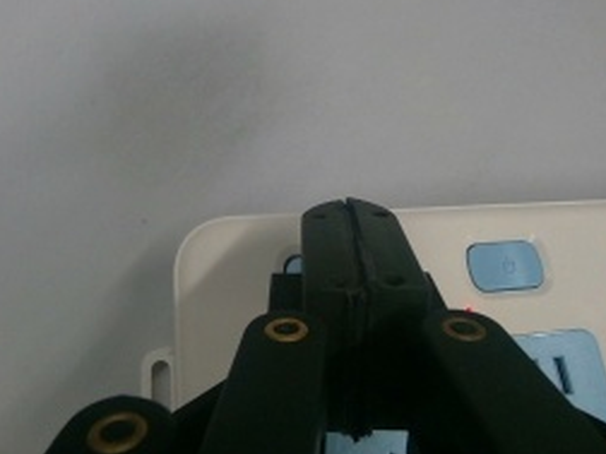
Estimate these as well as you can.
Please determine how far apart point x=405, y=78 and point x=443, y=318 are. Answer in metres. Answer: I get 0.117 metres.
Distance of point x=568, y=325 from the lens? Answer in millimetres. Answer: Around 120 millimetres.
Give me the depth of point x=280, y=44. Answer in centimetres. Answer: The camera is 16.9 centimetres from point x=280, y=44.
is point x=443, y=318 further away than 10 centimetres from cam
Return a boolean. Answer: False
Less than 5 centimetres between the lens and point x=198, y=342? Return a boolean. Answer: False
